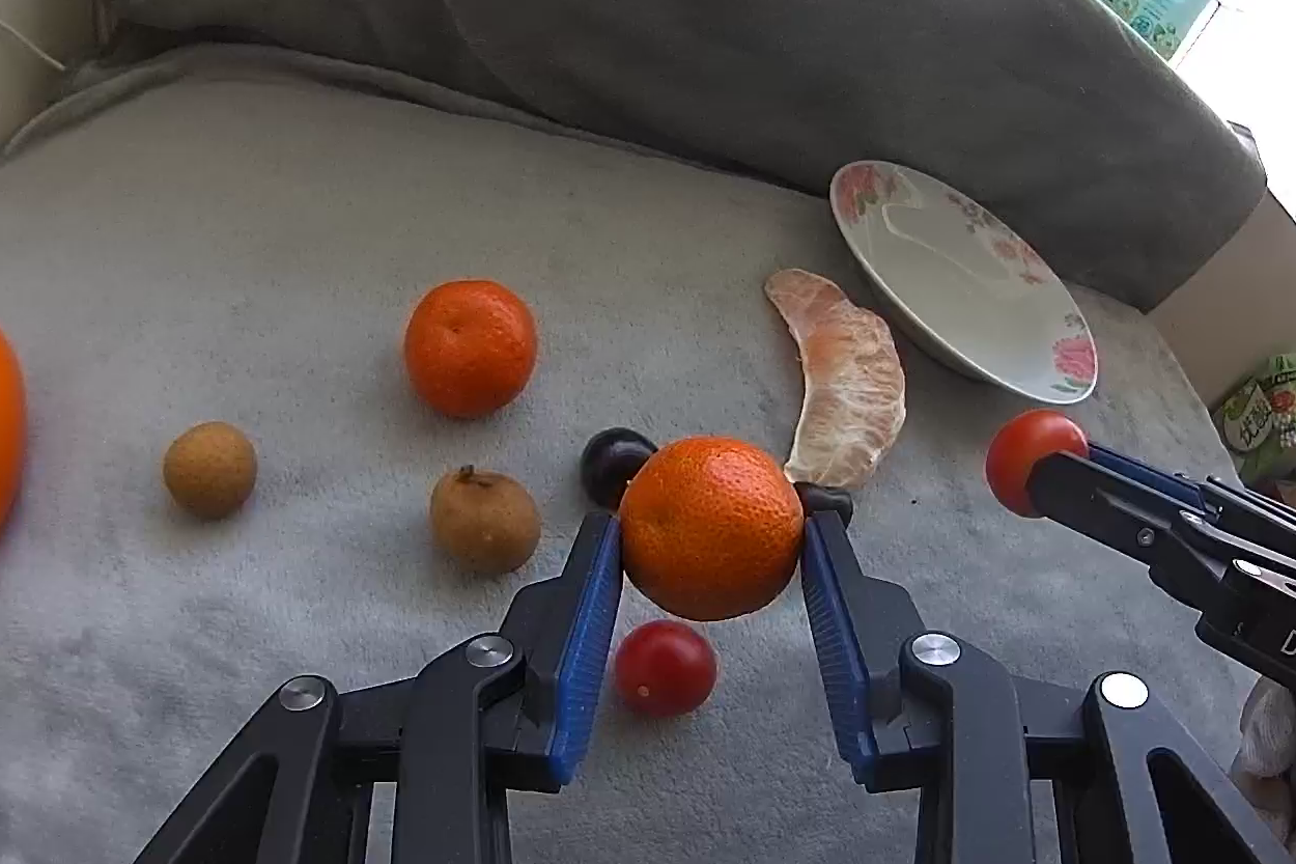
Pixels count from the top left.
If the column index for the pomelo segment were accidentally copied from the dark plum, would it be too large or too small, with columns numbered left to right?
too small
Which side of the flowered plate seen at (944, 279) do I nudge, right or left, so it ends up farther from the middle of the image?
left
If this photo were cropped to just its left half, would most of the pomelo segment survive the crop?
no
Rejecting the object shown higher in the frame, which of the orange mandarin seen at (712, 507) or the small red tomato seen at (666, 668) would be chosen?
the small red tomato
